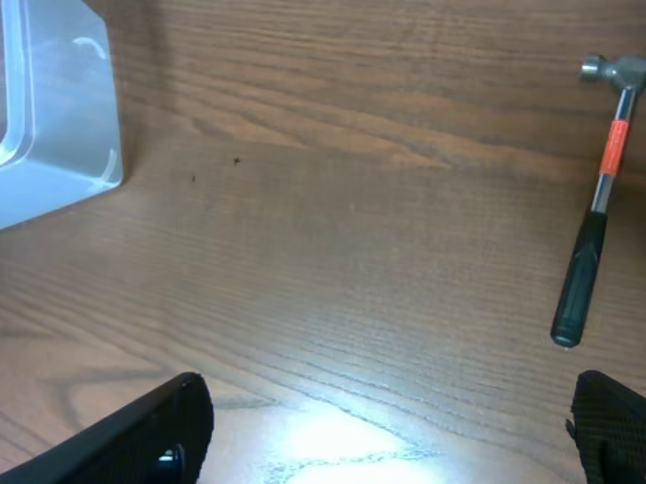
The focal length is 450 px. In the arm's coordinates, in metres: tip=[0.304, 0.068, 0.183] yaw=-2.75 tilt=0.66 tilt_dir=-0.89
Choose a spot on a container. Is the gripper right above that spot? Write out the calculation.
Container: at (35, 146)
Going straight down, the gripper lands at: (452, 360)
Error right in the image ≈ -0.247 m
Error up in the image ≈ 0.129 m
Image right, in the arm's axes = (cos(yaw), sin(yaw)) = (cos(-2.75), sin(-2.75)) = (-0.924, -0.382)
Image up, in the arm's axes = (-sin(yaw), cos(yaw)) = (0.382, -0.924)
Move = error right · image right + error up · image up = -0.247 · (-0.924, -0.382) + 0.129 · (0.382, -0.924) = (0.278, -0.025) m
Target = tip + move = (0.304, 0.068) + (0.278, -0.025) = (0.582, 0.043) m
Distance to move = √(0.278² + (-0.025)²) = 0.279 m
Lined up (within 0.02 m)? 0.279 ≥ 0.02, so no
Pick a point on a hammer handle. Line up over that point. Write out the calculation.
Hammer handle: at (572, 308)
Going straight down, the gripper lands at: (452, 360)
Error right in the image ≈ 0.071 m
Error up in the image ≈ 0.031 m
Image right, in the arm's axes = (cos(yaw), sin(yaw)) = (cos(-2.75), sin(-2.75)) = (-0.924, -0.382)
Image up, in the arm's axes = (-sin(yaw), cos(yaw)) = (0.382, -0.924)
Move = error right · image right + error up · image up = 0.071 · (-0.924, -0.382) + 0.031 · (0.382, -0.924) = (-0.054, -0.056) m
Target = tip + move = (0.304, 0.068) + (-0.054, -0.056) = (0.250, 0.012) m
Distance to move = √((-0.054)² + (-0.056)²) = 0.078 m
Lined up before the move (within 0.02 m)? 0.078 ≥ 0.02, so no
